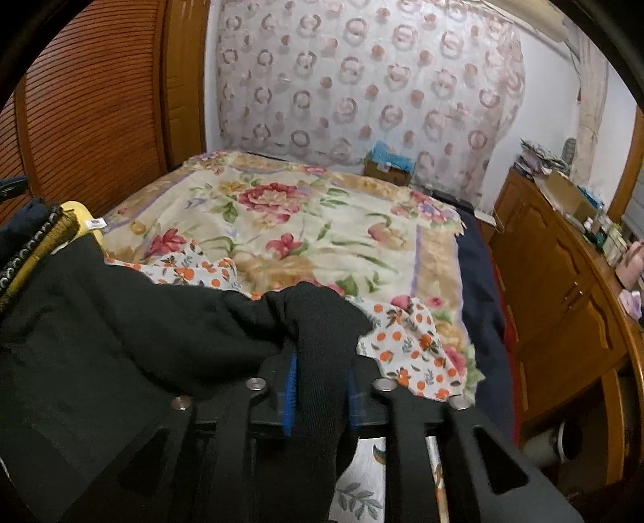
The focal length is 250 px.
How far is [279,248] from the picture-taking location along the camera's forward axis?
678 mm

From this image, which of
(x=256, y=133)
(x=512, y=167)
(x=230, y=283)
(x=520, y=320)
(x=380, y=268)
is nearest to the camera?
(x=230, y=283)

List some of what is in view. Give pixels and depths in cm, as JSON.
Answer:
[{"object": "thin orange-dotted cloth", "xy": [415, 342], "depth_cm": 50.9}]

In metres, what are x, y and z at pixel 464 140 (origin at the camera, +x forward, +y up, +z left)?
(1.264, 0.905, -0.961)

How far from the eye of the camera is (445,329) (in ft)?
1.854

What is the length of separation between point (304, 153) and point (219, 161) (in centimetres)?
80.4

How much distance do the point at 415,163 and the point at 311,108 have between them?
0.800 metres

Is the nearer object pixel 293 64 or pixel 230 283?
pixel 230 283

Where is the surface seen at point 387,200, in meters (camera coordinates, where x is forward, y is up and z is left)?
(0.975, 0.320, -0.289)

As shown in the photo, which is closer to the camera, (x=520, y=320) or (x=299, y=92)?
(x=520, y=320)

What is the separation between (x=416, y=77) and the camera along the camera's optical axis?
112.1 cm

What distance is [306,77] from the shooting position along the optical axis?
4.256 feet

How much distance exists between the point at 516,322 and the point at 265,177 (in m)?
1.453

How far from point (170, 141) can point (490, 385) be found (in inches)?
60.54

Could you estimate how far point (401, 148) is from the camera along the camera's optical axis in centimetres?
147.3

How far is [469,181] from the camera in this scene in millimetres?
1426

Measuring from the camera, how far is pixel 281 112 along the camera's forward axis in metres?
1.513

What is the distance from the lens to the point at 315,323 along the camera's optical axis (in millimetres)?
134
